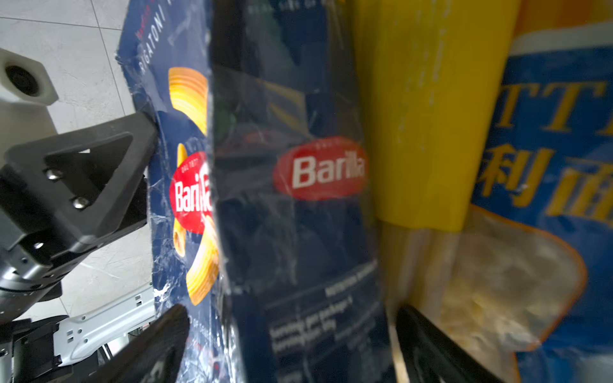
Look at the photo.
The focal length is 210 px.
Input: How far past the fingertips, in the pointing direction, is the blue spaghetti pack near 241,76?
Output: 0.6 cm.
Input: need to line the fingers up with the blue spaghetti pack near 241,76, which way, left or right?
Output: Left.
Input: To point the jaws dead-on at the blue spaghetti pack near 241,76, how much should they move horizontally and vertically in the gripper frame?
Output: Left by 1.3 cm, up by 8.8 cm.
